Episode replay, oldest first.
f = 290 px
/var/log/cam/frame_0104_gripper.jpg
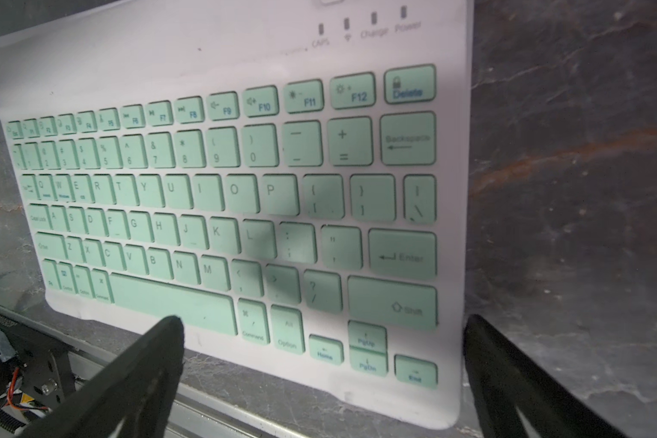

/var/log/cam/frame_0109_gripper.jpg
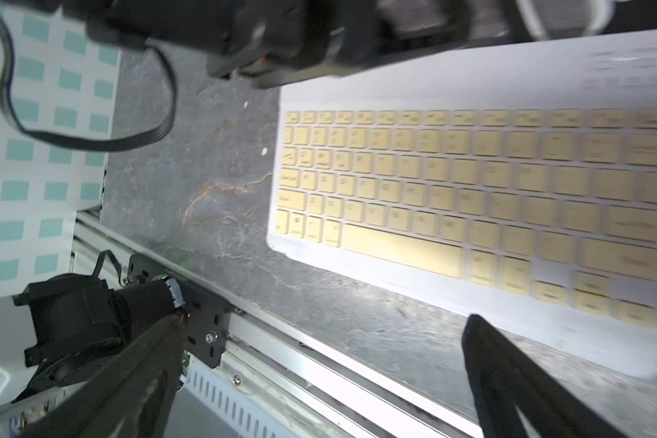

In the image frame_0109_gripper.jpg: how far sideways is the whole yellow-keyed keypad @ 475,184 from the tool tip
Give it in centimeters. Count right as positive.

9.6

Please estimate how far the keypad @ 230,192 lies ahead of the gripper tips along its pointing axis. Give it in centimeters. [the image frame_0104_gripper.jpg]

4.1

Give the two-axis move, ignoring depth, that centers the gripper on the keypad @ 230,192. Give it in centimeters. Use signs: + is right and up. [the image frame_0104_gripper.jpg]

-3.9, 2.9

